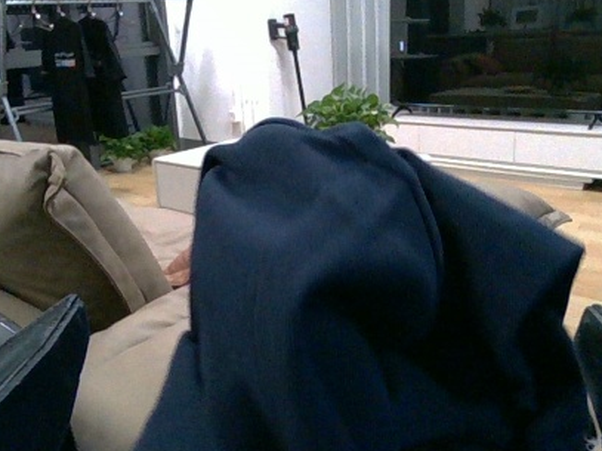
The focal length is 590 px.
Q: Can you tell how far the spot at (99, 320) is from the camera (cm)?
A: The depth is 80.1 centimetres.
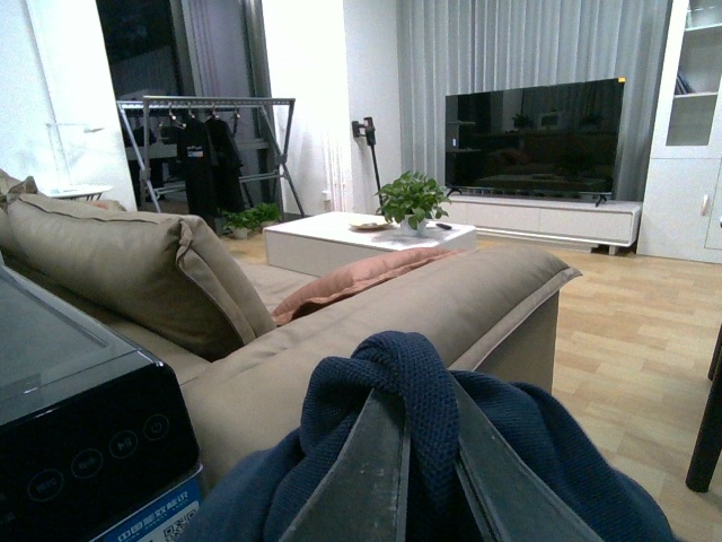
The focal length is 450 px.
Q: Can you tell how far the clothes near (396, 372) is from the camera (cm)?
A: The depth is 8.2 centimetres.
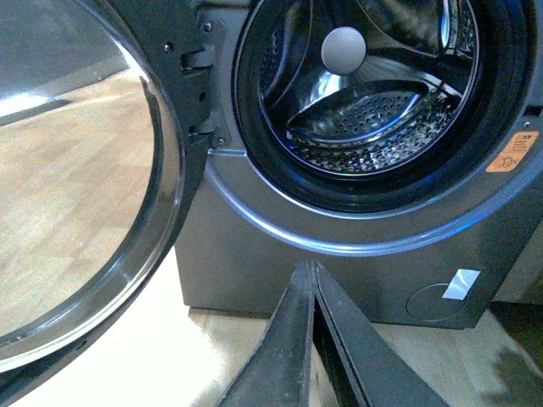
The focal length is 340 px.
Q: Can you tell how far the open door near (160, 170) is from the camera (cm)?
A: The depth is 36.9 centimetres.
